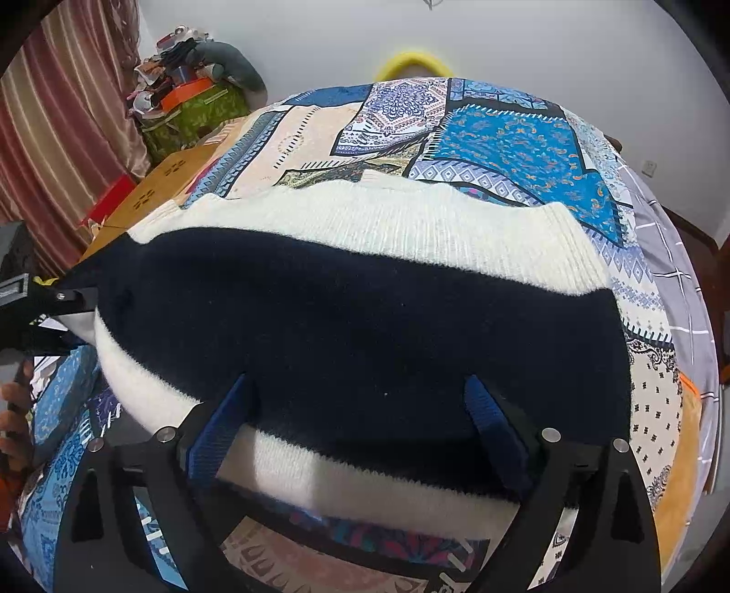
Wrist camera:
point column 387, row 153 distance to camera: 0.356 metres.
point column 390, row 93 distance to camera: 0.443 metres.
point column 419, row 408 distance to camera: 0.103 metres.
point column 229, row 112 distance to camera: 1.195 metres.
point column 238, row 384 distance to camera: 0.098 metres.
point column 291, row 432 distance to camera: 0.100 metres.
